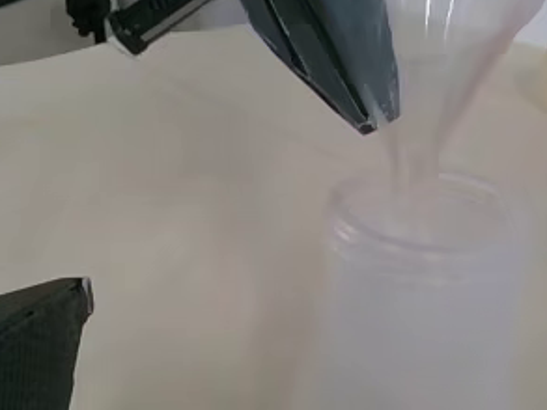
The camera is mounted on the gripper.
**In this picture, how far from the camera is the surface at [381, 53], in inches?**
Approximately 7.2 inches.

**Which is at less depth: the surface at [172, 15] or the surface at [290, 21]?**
The surface at [290, 21].

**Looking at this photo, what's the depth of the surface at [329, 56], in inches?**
The depth is 7.7 inches.

